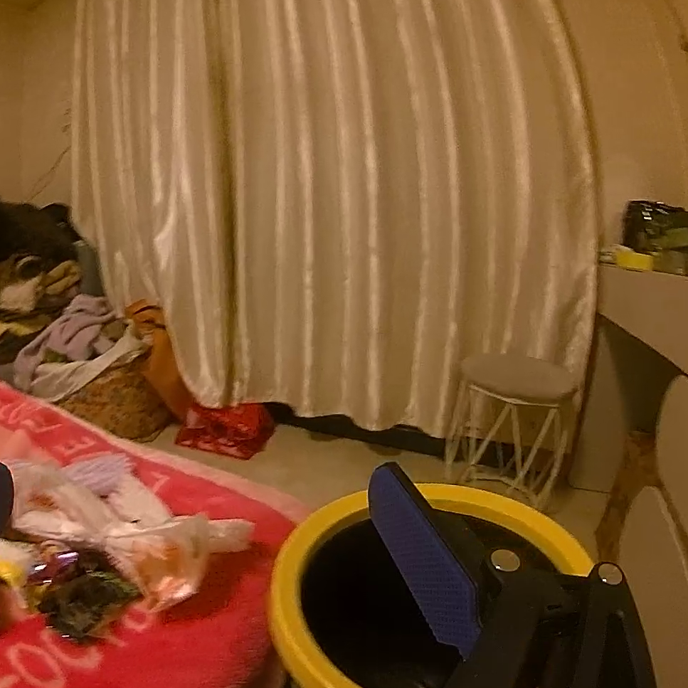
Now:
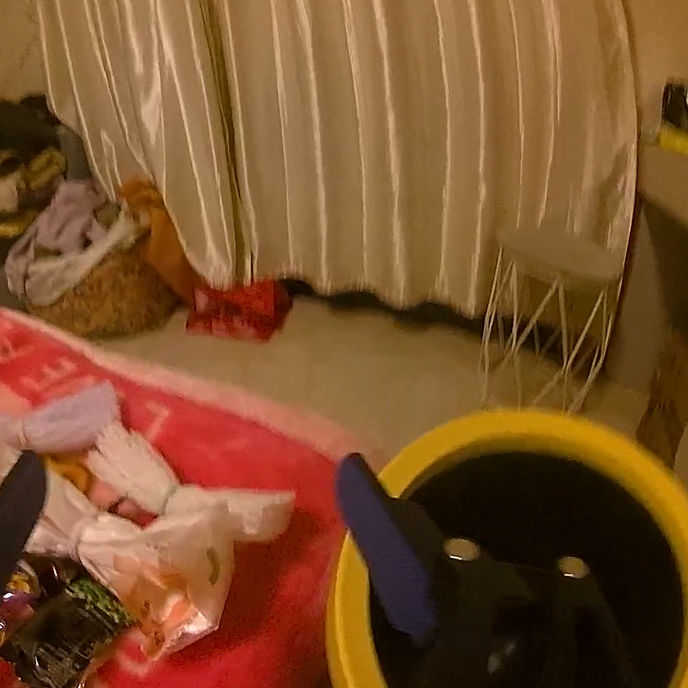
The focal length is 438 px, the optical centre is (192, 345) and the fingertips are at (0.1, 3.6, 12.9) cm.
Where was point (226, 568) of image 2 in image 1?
[203, 560]
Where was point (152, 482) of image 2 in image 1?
[155, 513]
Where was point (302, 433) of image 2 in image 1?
[260, 498]
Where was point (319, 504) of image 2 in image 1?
[270, 542]
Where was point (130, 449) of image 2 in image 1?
[141, 491]
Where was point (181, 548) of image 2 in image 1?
[177, 532]
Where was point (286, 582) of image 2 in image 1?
[244, 582]
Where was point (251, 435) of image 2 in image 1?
[224, 496]
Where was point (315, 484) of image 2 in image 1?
[268, 528]
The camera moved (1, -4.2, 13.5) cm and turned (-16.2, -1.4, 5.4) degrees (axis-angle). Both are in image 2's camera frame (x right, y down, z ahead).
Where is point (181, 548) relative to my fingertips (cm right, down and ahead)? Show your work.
In image 1: (177, 532)
Lens distortion: large, but it has little effect on this depth
Corrected for the turn = (177, 532) rotated by (16.2, 1.4, -5.4) degrees = (199, 398)
Shift in y = 398 - 548 = -150 px
Pixels from centre = 398 - 345 = 53 px
Depth = (focal length * move down - pixels from centre * move ahead) / shift = (438 * (-4.2) - 53 * 13.5) / (-150) = (-1839.6 - 715.5) / (-150) = -2555.1 / (-150) = 17.0 cm
Right of the camera ~ -0.5 cm
Down from the camera ~ 8.5 cm
Offset = (right, down, depth) - fingertips = (-0.5, 8.5, 17.0) - (0.1, 3.6, 12.9) = (-0.6, 4.9, 4.1) cm
Between the fingers? no
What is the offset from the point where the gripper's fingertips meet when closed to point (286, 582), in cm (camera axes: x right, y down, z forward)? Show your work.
In image 1: (244, 582)
Lens distortion: large, but it has little effect on this depth
Corrected for the turn = (244, 582) rotated by (16.2, 1.4, -5.4) degrees = (264, 435)
Shift in y = 435 - 582 = -147 px
Pixels from centre = 435 - 345 = 90 px
Depth = (focal length * move down - pixels from centre * move ahead) / shift = (438 * (-4.2) - 90 * 13.5) / (-147) = (-1839.6 - 1215) / (-147) = -3054.6 / (-147) = 20.8 cm
Right of the camera ~ 5.1 cm
Down from the camera ~ 12.9 cm
Offset = (right, down, depth) - fingertips = (5.1, 12.9, 20.8) - (0.1, 3.6, 12.9) = (5.0, 9.3, 7.9) cm
Between the fingers? no
